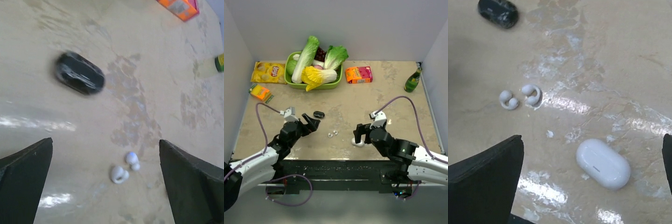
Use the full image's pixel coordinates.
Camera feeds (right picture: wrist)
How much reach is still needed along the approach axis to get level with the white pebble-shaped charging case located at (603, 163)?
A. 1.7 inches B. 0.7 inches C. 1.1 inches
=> A. 1.7 inches
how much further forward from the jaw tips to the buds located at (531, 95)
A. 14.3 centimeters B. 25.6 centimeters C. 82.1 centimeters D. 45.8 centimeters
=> A. 14.3 centimeters
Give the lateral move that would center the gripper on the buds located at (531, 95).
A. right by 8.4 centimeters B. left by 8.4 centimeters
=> B. left by 8.4 centimeters
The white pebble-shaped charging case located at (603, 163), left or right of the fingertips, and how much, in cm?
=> right by 1.1 centimeters
